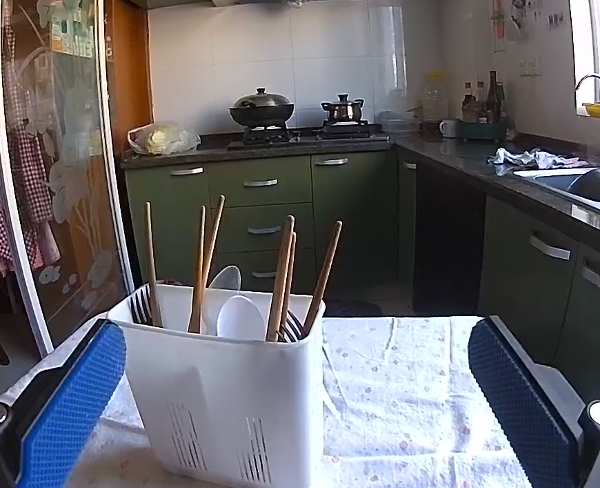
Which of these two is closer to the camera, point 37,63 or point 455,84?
point 37,63

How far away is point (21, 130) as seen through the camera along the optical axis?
1.076 meters

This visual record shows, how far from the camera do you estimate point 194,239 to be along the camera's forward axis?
198.3 cm

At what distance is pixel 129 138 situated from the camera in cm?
183.8

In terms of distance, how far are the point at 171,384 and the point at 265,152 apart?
166.5cm

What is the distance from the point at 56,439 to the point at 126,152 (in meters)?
2.007

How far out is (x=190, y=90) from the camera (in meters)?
2.261

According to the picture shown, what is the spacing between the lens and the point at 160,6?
2055mm

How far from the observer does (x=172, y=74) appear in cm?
222.7

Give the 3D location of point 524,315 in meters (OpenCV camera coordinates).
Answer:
(0.510, 0.170, 0.867)

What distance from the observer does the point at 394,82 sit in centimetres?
231.1

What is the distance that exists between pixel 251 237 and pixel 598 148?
1531 millimetres

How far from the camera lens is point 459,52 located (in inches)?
80.74

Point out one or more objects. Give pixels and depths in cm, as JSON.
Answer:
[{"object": "white spoon", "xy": [242, 317], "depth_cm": 29.7}]

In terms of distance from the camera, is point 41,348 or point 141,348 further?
point 41,348

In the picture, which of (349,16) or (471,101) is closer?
(471,101)

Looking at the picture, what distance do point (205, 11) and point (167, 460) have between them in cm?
238.4

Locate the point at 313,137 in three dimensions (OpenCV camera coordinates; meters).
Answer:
(0.066, -0.511, 2.009)
